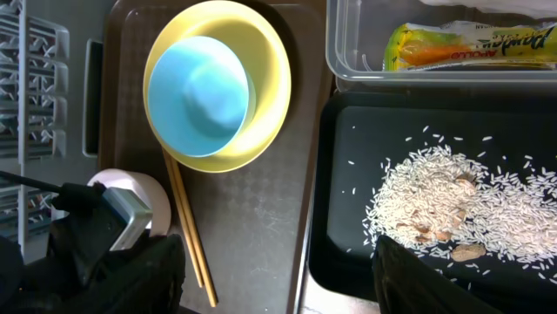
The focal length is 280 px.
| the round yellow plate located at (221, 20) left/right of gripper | Left |
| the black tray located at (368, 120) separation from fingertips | 8.5 inches |
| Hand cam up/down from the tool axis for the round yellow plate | Up |
